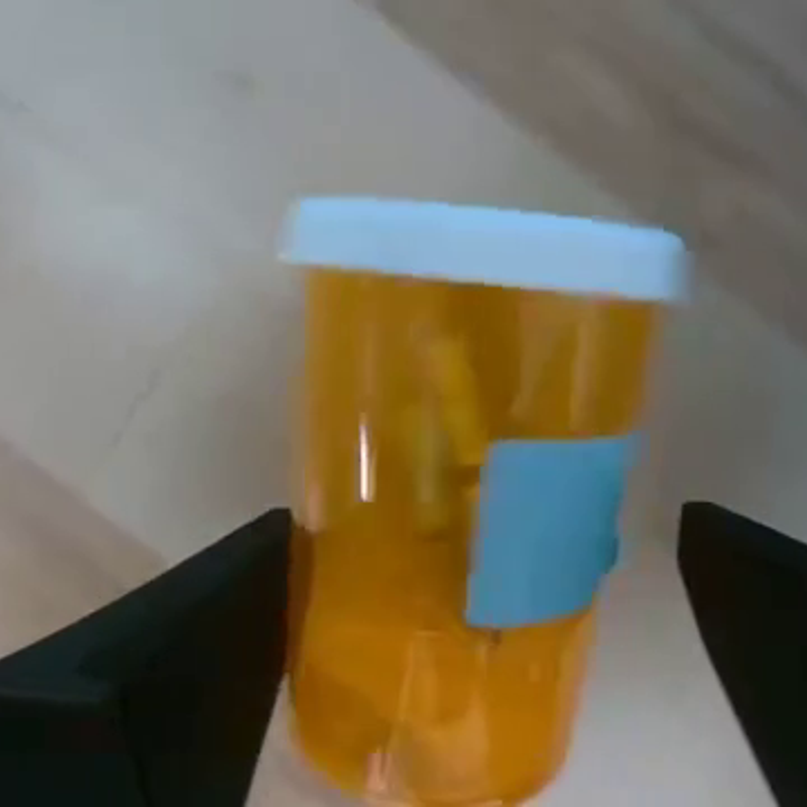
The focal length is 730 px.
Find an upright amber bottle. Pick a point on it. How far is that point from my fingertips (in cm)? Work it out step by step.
Where the fingertips would meet: at (487, 537), depth ≈ 11.0 cm
Upright amber bottle: at (467, 494), depth ≈ 8.2 cm
Forward = object depth - fingertip depth = 8.2 - 11.0 = -2.8 cm
Right of the fingertips ≈ -0.5 cm
Down from the fingertips ≈ -1.0 cm
Distance = sqrt(forward^2 + right^2 + down^2) = sqrt((-2.8)^2 + (-0.5)^2 + (-1.0)^2) = 3.0 cm
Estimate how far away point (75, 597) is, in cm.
12.1
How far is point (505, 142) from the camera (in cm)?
10.6
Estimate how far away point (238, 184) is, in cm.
11.0
